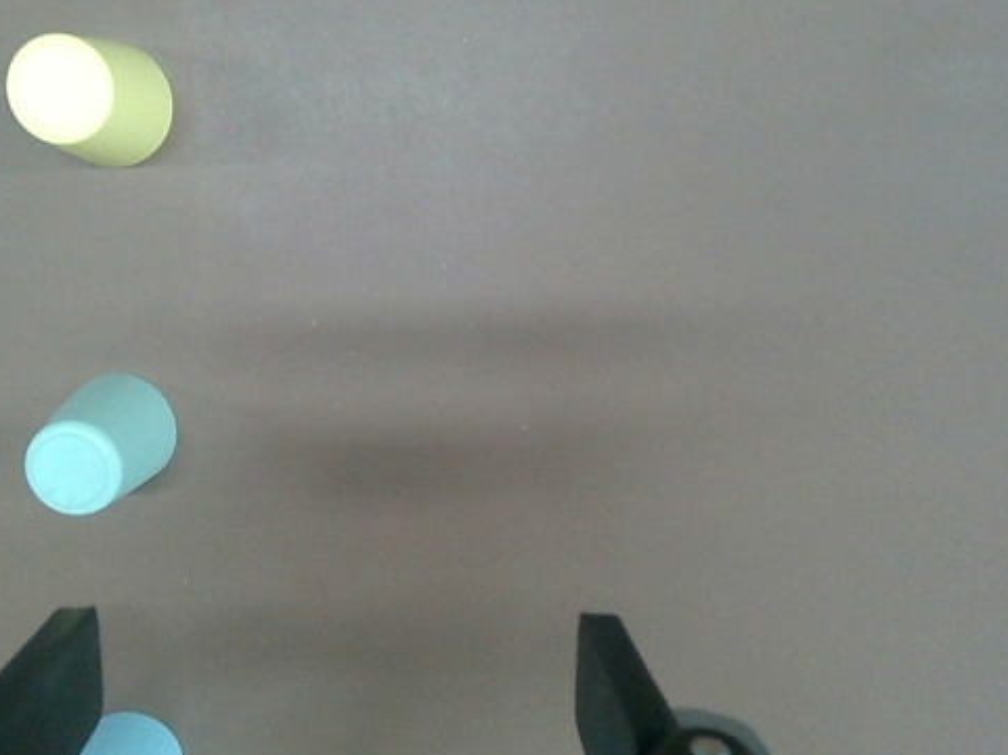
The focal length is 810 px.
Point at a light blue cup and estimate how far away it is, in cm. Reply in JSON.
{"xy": [110, 437], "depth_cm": 45.9}
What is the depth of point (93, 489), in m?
0.460
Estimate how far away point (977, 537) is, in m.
0.551
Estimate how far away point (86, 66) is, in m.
0.419
